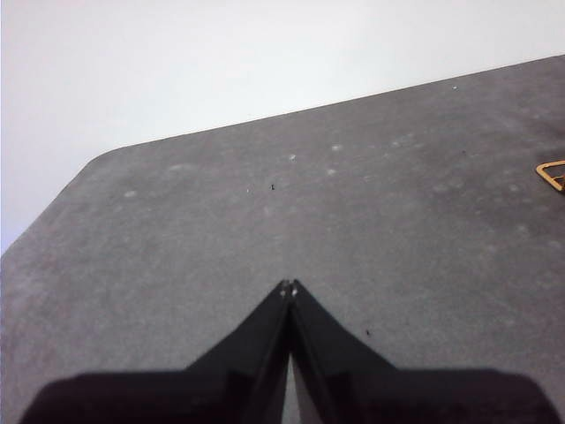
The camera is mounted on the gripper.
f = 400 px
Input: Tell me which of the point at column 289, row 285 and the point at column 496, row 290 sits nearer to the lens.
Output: point at column 289, row 285
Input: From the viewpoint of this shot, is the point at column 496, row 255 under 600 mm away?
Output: yes
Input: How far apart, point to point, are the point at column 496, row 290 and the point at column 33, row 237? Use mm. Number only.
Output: 539
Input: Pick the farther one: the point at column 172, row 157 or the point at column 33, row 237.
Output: point at column 172, row 157
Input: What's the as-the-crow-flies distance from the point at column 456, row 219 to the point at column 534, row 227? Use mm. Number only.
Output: 62
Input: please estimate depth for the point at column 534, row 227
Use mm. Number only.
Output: 345
